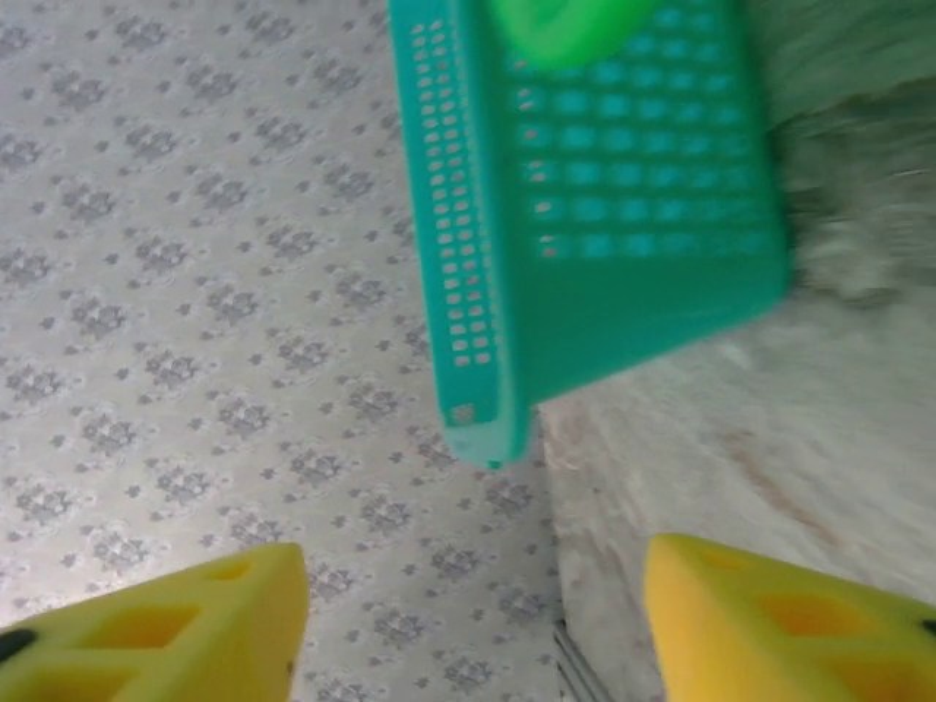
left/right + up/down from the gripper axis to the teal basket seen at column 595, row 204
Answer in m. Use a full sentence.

The alignment correction needed for the teal basket seen at column 595, row 204 in the gripper's own frame is 0.033 m right and 0.042 m up.

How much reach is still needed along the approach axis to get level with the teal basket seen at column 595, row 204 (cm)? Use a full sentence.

Depth-wise, along the approach, the teal basket seen at column 595, row 204 lies in front of the fingers by 8.8 cm.

